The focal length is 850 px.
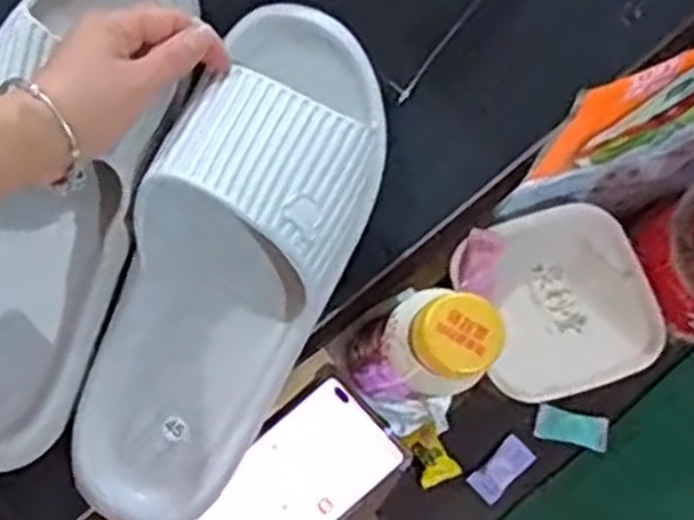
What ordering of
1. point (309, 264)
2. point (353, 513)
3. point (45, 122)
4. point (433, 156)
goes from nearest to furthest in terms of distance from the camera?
point (45, 122) → point (309, 264) → point (433, 156) → point (353, 513)

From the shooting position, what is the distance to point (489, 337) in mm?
418

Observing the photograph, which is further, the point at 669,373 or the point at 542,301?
the point at 669,373

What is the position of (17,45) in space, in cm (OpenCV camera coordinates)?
(-18.5, -12.1, 46.4)

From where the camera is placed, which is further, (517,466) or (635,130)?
(517,466)

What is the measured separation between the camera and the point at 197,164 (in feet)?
1.357

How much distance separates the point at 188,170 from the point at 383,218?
12.9 cm

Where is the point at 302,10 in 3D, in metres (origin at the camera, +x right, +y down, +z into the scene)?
(-0.026, -0.140, 0.487)

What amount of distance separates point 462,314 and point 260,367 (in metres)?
0.108

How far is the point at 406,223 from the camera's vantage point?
0.496 metres

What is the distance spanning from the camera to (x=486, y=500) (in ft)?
1.862

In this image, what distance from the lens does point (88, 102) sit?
397mm

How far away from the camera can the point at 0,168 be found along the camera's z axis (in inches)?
14.34

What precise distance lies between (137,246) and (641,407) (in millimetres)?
356

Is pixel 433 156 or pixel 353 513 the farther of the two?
pixel 353 513

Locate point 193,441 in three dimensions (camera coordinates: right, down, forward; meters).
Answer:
(-0.081, 0.096, 0.441)

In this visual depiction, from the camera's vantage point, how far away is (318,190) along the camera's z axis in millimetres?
440

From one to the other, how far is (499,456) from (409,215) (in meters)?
0.186

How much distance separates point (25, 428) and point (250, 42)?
24.6 centimetres

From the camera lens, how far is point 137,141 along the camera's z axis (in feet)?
1.411

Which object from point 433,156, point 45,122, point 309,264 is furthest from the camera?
point 433,156

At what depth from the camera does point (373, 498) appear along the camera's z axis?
1.844 ft

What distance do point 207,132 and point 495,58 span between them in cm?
19.3
